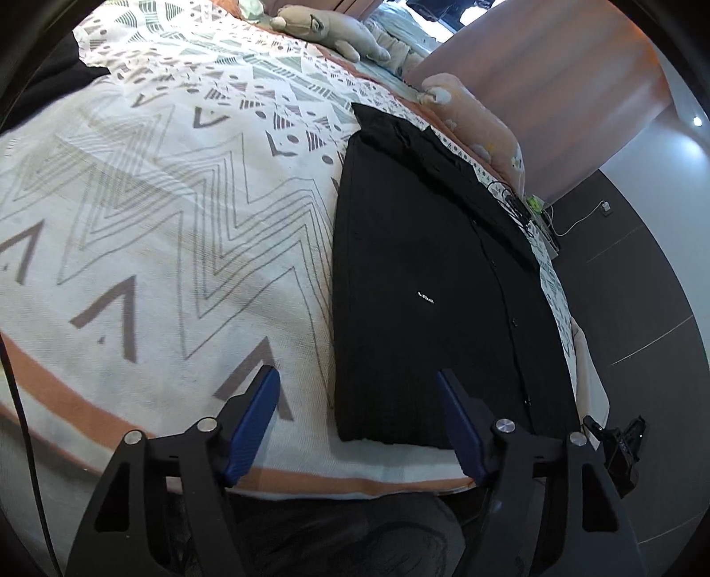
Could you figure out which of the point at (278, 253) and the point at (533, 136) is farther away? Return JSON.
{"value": "point at (533, 136)"}
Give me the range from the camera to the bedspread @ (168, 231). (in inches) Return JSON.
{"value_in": 5.0}
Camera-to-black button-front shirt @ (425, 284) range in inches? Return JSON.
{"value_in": 8.7}
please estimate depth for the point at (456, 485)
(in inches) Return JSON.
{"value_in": 6.6}
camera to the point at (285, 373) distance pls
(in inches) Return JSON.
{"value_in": 5.3}
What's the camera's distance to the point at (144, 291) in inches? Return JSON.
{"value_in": 4.2}
